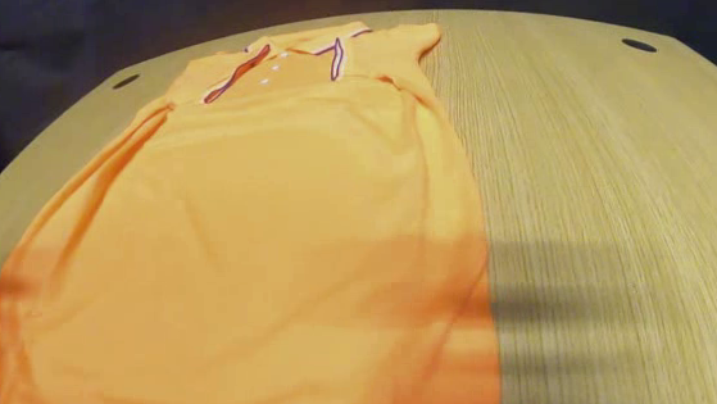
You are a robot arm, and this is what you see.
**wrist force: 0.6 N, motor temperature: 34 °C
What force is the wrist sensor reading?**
The wrist force reading is 0.6 N.

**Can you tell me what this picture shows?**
An orange garment with striped trim and small white buttons near its collar is laid out on a light wood-grain table.

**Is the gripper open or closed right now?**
Can't tell; no gripper is visible.

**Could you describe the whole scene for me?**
A piece of orange clothing is spread across a pale wood-grain tabletop, with some folds along its sides. The table has a curved far edge and two dark oval spots near it, and the background beyond is very dark. Soft shadows fall across the lower part of the cloth and the table.

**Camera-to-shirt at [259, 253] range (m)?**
approximately 0.208 meters

